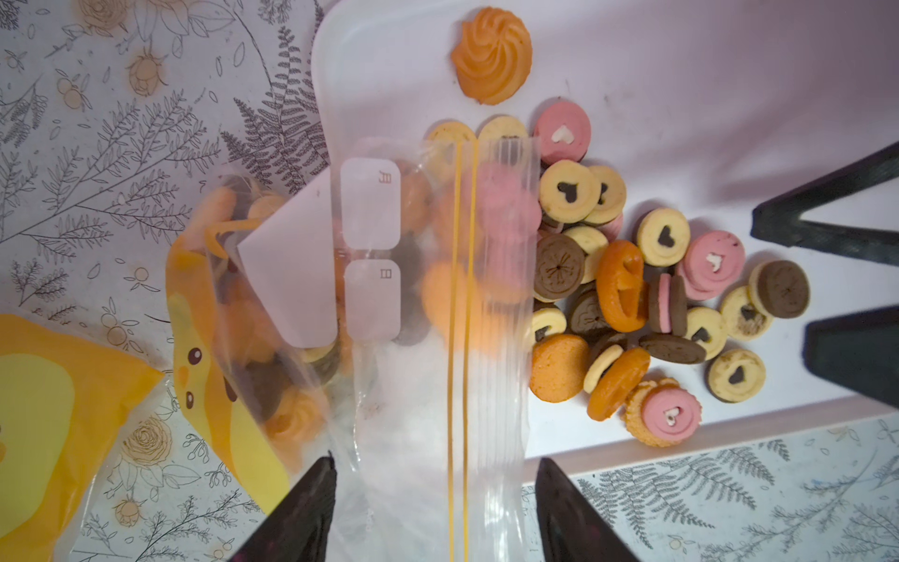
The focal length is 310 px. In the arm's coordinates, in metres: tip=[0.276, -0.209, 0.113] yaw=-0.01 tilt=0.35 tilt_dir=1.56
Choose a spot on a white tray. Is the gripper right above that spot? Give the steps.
White tray: pixel (735, 98)
Going straight down, the gripper lands at: (438, 357)
Offset right in the picture ~ 0.162 m
Offset up in the picture ~ 0.139 m
Picture right, in the arm's axes = (cos(yaw), sin(yaw)) = (cos(-0.01), sin(-0.01)) = (1.000, -0.010)
Picture up, in the arm's axes = (-sin(yaw), cos(yaw)) = (0.010, 1.000)
Move = offset right * picture right + offset up * picture up = 0.162 * (1.000, -0.010) + 0.139 * (0.010, 1.000) = (0.163, 0.137) m
Goal = tip + move = (0.276, -0.209) + (0.163, 0.137) = (0.439, -0.072) m
Length of the move = sqrt(0.163**2 + 0.137**2) = 0.213 m
Lined up (within 0.02 m)? 0.213 >= 0.02, so no
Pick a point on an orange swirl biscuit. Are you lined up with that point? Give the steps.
Orange swirl biscuit: pixel (491, 55)
Going straight down, the gripper lands at: (438, 357)
Offset right in the picture ~ 0.027 m
Offset up in the picture ~ 0.154 m
Picture right, in the arm's axes = (cos(yaw), sin(yaw)) = (cos(-0.01), sin(-0.01)) = (1.000, -0.010)
Picture up, in the arm's axes = (-sin(yaw), cos(yaw)) = (0.010, 1.000)
Move = offset right * picture right + offset up * picture up = 0.027 * (1.000, -0.010) + 0.154 * (0.010, 1.000) = (0.029, 0.154) m
Goal = tip + move = (0.276, -0.209) + (0.029, 0.154) = (0.305, -0.055) m
Length of the move = sqrt(0.029**2 + 0.154**2) = 0.157 m
Lined up (within 0.02 m)? 0.157 >= 0.02, so no
